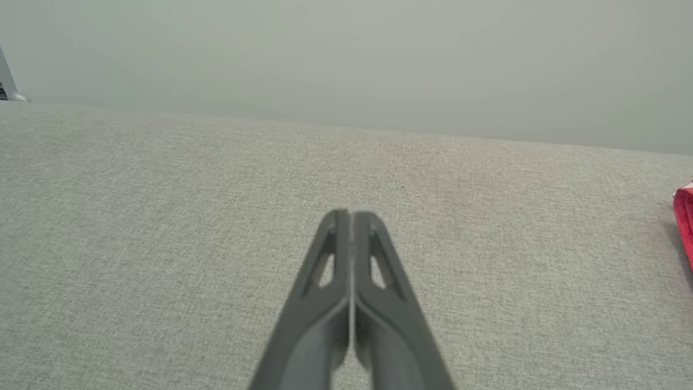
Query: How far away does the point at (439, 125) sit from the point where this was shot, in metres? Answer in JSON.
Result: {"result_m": 0.705}
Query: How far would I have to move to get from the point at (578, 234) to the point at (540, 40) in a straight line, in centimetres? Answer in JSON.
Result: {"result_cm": 36.6}
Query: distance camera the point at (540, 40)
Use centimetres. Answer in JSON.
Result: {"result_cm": 61.3}
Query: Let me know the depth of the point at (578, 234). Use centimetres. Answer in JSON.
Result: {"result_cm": 33.5}
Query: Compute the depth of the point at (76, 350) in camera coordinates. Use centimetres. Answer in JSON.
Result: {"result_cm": 25.0}
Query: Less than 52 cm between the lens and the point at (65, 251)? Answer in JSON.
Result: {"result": true}
